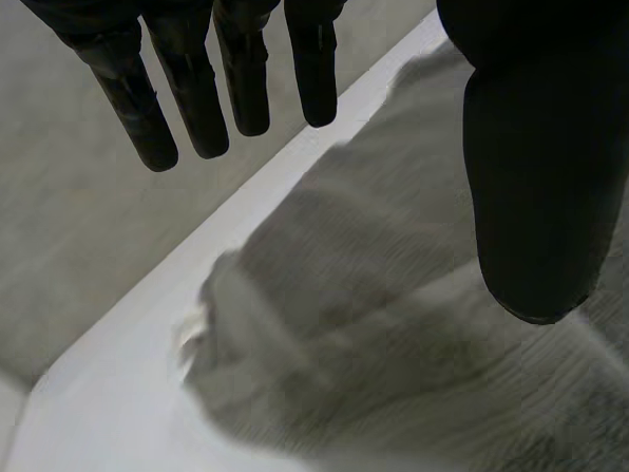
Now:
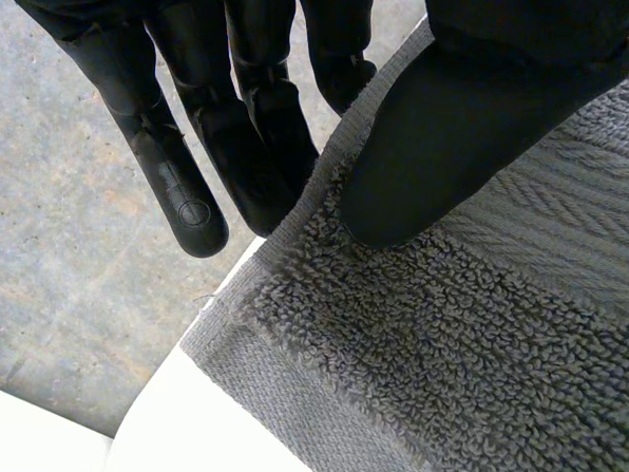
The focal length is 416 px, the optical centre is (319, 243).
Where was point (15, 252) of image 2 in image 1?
out of view
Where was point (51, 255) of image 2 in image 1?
[7, 230]
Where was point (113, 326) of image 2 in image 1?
[48, 296]
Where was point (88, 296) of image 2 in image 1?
[32, 268]
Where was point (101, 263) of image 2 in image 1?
[49, 244]
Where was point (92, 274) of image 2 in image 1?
[39, 251]
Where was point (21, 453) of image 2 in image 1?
out of view
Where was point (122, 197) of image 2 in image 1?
[78, 195]
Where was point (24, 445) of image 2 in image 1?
out of view
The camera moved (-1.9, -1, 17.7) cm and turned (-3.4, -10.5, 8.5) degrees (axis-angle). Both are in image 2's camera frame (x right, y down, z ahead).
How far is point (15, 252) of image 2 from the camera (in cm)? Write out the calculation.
Match in image 1: out of view, so can't triangulate
Depth ≈ 45.8 cm
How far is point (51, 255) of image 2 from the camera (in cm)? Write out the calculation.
Match in image 1: (7, 230)
Lens distortion: small
Corrected for the turn = (7, 230) rotated by (3.4, 10.5, -8.5) degrees = (112, 244)
Shift in x = 112 - 51 = 61 px
Pixels from centre = 112 - 319 = -207 px
Depth = (focal length × move right - pixels from centre × move ahead) / shift = (416 × (-1.9) - (-207) × 17.7) / 61 = (-790.4 - (-3663.9)) / 61 = 2873.5 / 61 = 47.1 cm
